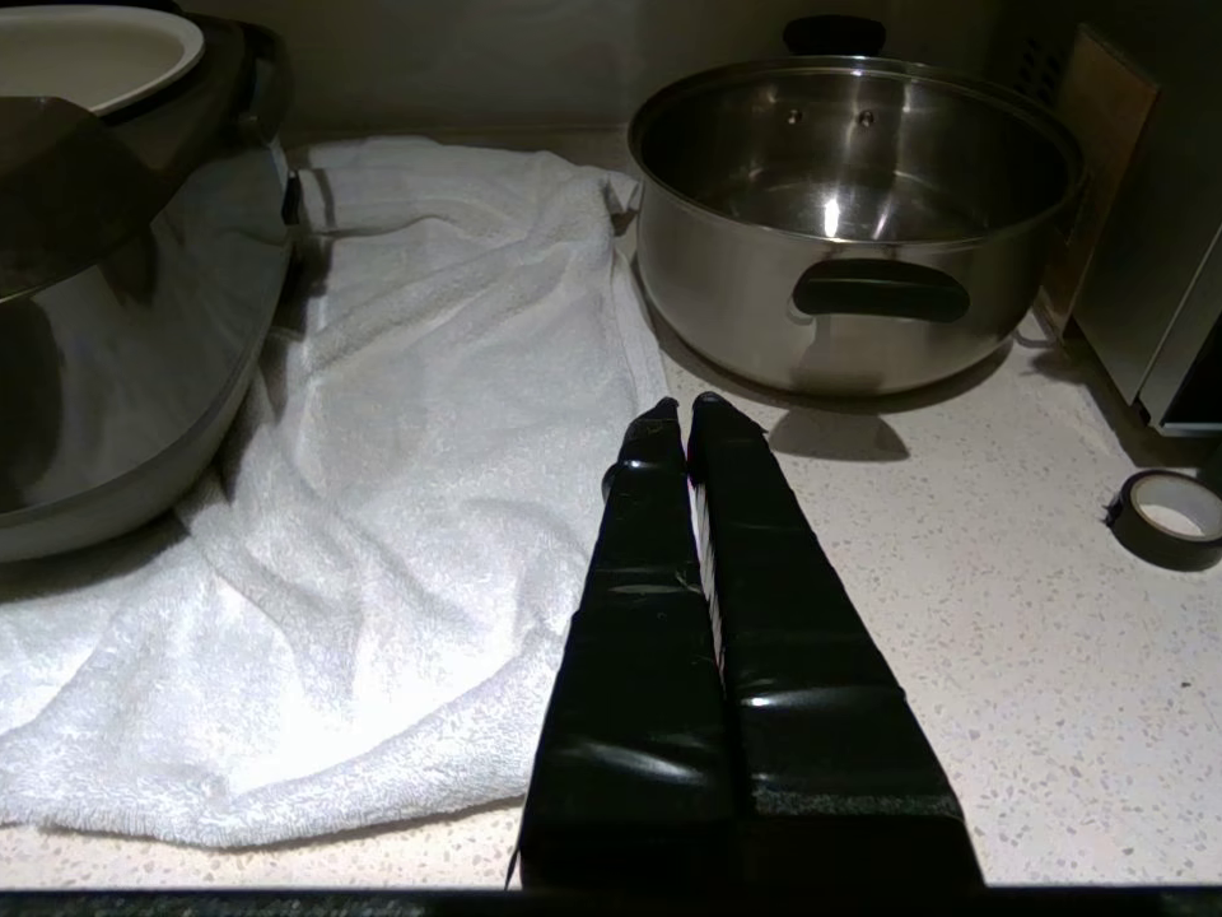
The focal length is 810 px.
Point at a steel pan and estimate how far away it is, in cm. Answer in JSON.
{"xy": [849, 217], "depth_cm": 56.1}
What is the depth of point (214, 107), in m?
0.385
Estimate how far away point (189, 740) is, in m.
0.321
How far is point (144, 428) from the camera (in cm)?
33.4
